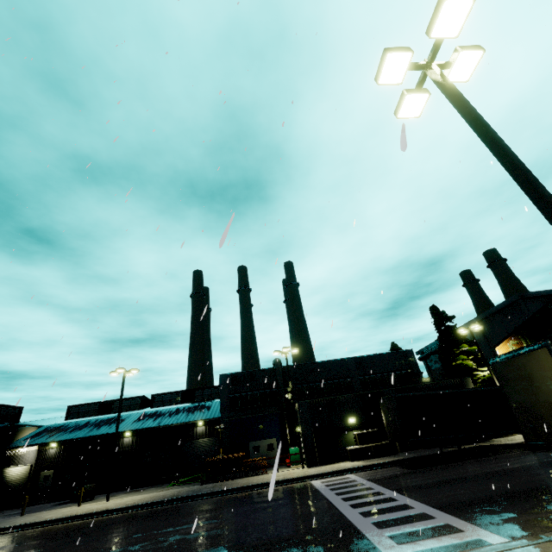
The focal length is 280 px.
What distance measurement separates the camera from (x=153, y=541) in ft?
35.1

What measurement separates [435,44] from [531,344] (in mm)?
9176

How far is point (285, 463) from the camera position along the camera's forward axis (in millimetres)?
23266

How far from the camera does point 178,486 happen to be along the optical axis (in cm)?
2562

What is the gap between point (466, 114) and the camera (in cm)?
565

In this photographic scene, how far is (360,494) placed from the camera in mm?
12844

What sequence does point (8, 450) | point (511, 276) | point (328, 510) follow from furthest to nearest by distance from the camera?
point (511, 276) → point (8, 450) → point (328, 510)

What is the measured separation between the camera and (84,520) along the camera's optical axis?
16953 millimetres

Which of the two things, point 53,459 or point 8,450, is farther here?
point 53,459

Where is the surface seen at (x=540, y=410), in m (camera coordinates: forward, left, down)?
(8.69, -8.32, 4.22)

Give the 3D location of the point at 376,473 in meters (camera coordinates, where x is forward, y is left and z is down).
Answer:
(17.55, -6.39, 12.53)

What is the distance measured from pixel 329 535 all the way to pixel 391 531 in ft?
6.04

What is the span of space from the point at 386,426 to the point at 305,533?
13.0 meters

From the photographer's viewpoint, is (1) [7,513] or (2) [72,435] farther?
(2) [72,435]

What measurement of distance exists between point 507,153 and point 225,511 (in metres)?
17.7

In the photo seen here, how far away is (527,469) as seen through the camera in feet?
41.5

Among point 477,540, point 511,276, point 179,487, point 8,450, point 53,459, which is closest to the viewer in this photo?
point 477,540

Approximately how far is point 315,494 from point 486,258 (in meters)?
57.1

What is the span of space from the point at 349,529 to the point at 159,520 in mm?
10549

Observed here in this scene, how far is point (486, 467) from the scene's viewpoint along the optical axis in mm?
14242

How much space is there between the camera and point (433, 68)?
6449 mm

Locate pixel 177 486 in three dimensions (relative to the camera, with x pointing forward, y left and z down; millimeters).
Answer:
(25828, 9242, 19654)

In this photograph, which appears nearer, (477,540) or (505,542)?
(505,542)
